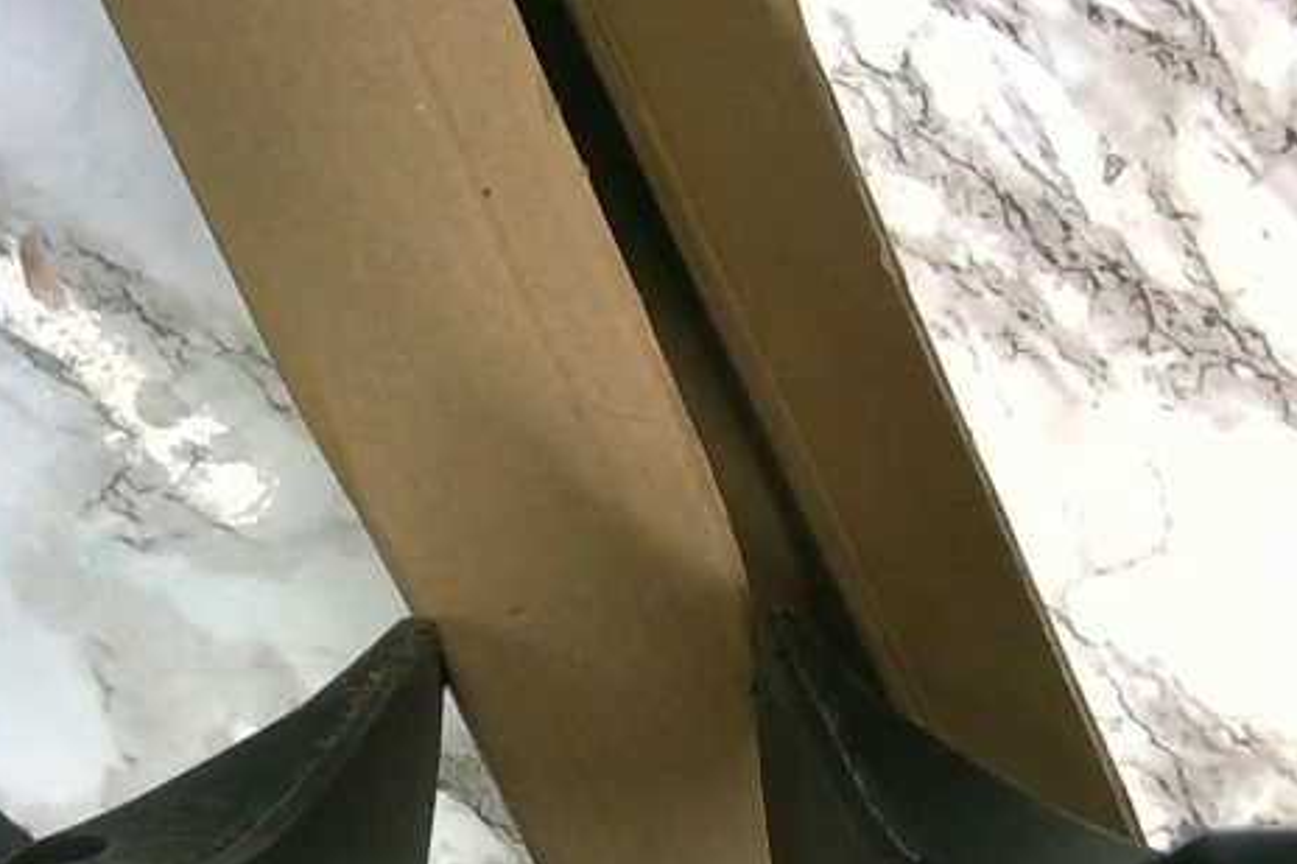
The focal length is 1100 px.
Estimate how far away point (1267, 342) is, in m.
0.252
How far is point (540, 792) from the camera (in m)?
0.151
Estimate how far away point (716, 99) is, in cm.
13.0
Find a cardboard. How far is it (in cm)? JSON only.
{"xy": [602, 350], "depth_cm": 14.2}
